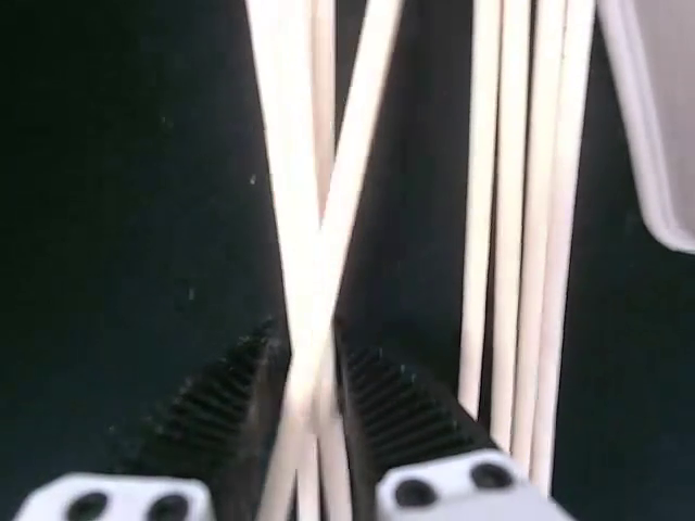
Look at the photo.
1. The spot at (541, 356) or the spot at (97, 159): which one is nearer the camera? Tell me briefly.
Should be the spot at (97, 159).
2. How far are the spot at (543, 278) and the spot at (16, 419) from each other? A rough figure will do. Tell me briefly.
Approximately 15 cm.
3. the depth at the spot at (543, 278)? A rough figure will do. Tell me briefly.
Maybe 13 cm.
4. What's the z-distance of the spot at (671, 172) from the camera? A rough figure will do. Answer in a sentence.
Its depth is about 12 cm.
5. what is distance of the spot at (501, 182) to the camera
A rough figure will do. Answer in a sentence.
It's 12 cm away.
